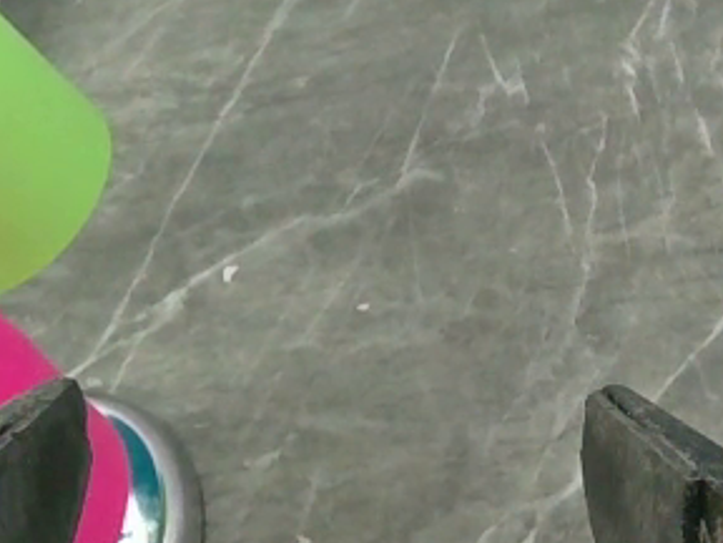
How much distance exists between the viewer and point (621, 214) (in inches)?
18.01

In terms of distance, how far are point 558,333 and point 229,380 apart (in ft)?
0.513

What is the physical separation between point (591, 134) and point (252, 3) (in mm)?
228

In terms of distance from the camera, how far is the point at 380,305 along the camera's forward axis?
470 mm

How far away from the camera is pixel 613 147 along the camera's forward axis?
476 mm

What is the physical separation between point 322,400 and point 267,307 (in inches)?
2.36

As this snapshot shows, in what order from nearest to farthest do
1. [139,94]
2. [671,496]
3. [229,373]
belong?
[671,496]
[229,373]
[139,94]

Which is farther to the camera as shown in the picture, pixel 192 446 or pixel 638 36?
pixel 638 36

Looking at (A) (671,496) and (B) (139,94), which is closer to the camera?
(A) (671,496)

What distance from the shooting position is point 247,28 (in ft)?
1.915

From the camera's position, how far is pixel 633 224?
45.3 cm

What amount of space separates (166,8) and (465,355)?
1.014 ft

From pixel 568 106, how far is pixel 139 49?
0.266 meters

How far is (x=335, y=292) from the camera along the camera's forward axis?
480 millimetres

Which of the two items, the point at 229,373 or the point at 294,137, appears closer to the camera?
the point at 229,373

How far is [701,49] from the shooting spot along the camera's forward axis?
0.488 m

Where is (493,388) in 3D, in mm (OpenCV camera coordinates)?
(58, 51, 434)

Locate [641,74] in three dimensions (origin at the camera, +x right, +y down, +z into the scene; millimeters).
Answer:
(140, -98, 491)

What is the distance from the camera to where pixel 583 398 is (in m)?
0.421

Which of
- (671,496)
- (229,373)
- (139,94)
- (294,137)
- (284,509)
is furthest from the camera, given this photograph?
(139,94)

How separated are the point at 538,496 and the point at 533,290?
9.6cm

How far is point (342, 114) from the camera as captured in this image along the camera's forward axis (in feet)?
1.747

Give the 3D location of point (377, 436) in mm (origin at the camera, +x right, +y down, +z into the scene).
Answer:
(7, 73, 439)
